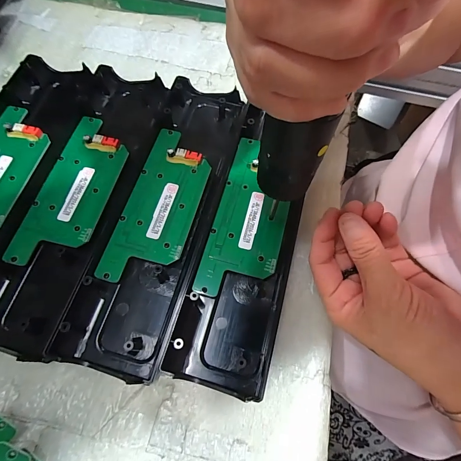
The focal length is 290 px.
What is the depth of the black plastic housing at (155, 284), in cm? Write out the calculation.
Opposite edges: (205, 93), (99, 371)
Physical size ≈ 23.9 cm
Size in pixels = √((205 - 99)² + (371 - 93)²) = 298 px
Depth = focal length · physical size / size in pixels = 290 · 23.9 / 298 = 23.3 cm
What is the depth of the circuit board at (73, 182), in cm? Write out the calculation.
Opposite edges: (100, 119), (16, 265)
Physical size ≈ 13.3 cm
Size in pixels = √((100 - 16)² + (265 - 119)²) = 168 px
Depth = focal length · physical size / size in pixels = 290 · 13.3 / 168 = 23.0 cm
